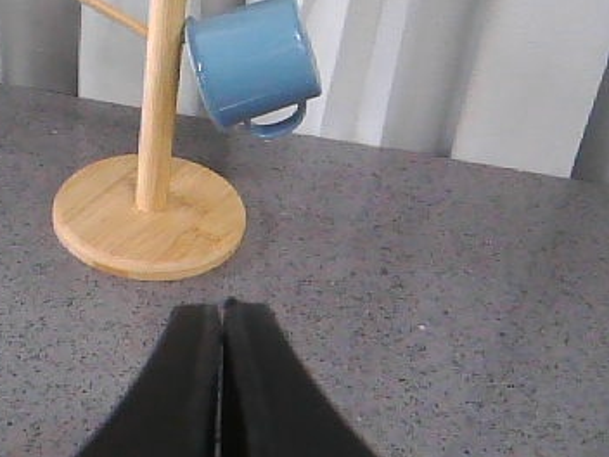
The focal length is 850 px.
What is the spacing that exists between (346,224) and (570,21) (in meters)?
0.22

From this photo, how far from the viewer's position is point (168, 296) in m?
0.53

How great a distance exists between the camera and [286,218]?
0.61 m

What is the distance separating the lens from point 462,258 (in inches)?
23.93

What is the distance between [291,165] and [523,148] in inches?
7.45

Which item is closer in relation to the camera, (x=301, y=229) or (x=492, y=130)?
(x=301, y=229)

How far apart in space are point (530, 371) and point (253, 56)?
0.25 meters

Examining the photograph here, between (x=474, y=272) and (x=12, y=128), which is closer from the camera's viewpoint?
(x=474, y=272)

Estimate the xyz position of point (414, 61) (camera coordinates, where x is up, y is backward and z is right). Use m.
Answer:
(0.132, -0.676, 0.086)

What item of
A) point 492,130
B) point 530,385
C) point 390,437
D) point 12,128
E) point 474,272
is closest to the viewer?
point 390,437

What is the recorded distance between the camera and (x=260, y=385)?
9.0 cm

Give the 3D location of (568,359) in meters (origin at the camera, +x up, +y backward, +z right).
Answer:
(-0.077, -0.543, 0.157)

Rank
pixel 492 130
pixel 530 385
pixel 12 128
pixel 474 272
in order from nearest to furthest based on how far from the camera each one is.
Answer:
pixel 530 385 → pixel 474 272 → pixel 12 128 → pixel 492 130

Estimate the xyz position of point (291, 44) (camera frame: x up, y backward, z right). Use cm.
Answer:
(10.6, -48.7, -0.7)

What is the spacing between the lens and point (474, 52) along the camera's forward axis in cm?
66.8

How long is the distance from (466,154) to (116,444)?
0.66 meters

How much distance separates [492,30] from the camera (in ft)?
2.13

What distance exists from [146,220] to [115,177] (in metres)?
0.05

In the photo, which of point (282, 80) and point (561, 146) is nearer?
point (282, 80)

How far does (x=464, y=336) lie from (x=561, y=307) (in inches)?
3.16

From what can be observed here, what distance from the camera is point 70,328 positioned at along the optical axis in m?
0.49

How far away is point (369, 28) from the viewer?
655 mm

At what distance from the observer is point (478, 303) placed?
0.57 meters
